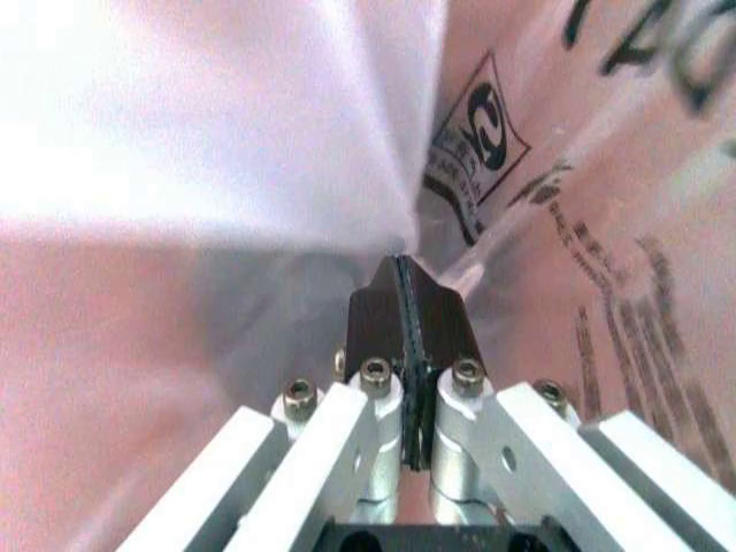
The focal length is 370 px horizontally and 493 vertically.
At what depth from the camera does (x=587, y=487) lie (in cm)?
5.7
